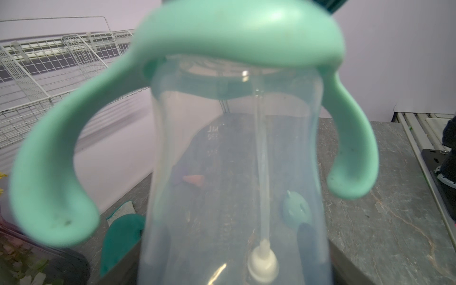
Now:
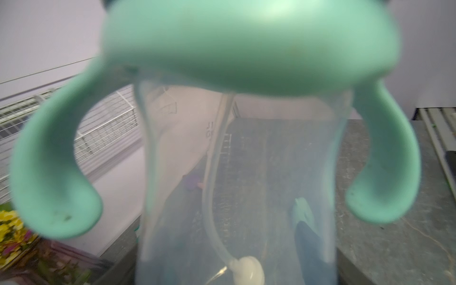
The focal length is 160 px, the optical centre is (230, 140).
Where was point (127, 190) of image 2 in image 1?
[101, 175]
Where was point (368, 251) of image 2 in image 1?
[356, 238]
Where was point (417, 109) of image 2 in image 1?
[396, 113]
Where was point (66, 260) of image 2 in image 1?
[17, 244]
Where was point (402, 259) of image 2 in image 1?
[387, 245]
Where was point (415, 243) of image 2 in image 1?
[398, 230]
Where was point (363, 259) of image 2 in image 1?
[350, 245]
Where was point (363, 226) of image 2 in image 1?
[349, 214]
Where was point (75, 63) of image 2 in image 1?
[48, 20]
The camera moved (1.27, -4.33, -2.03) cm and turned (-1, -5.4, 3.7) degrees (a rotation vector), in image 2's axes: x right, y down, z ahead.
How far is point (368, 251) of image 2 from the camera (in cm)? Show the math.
Same point in image 1: (356, 238)
Lens distortion: small, but non-square pixels can throw off triangulation
Depth by eye ≈ 28.7 cm
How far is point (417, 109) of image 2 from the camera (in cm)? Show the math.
Same point in image 1: (396, 113)
Lens distortion: small
With the camera's turn undone = (396, 113) rotated by (1, 5.4, -3.7) degrees = (429, 94)
Parallax in y = 94 - 109 = -15 px
Pixels from centre = 94 - 140 = -46 px
Depth = (focal length · move down - pixels from centre · move ahead) / parallax = (160 · (-4.33) - (-46) · (-2.03)) / (-15) = (-692.8 - 93.38) / (-15) = -786.18 / (-15) = 52.4 cm
